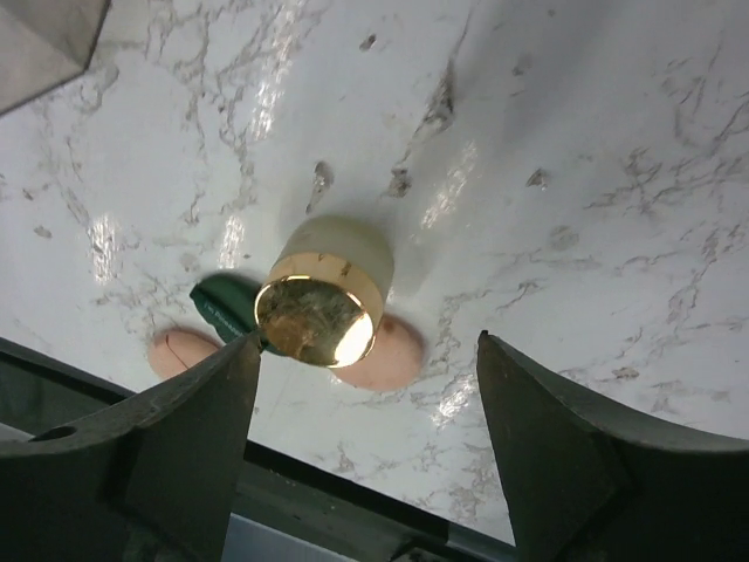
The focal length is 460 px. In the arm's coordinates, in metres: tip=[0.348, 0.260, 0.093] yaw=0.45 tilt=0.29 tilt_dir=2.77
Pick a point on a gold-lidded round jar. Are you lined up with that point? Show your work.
Gold-lidded round jar: at (322, 307)
Spot straight below the gripper: (402, 223)
Offset right in the image ≈ -0.026 m
Offset up in the image ≈ -0.017 m
Image right, in the arm's axes = (cos(yaw), sin(yaw)) = (cos(0.45), sin(0.45)) = (0.900, 0.435)
Image up, in the arm's axes = (-sin(yaw), cos(yaw)) = (-0.435, 0.900)
Move = offset right × image right + offset up × image up = -0.026 × (0.900, 0.435) + (-0.017) × (-0.435, 0.900) = (-0.016, -0.027) m
New position = tip + move = (0.348, 0.260) + (-0.016, -0.027) = (0.332, 0.233) m
Length of the move = √((-0.016)² + (-0.027)²) = 0.031 m
Lined up (within 0.02 m)? 0.031 ≥ 0.02, so no
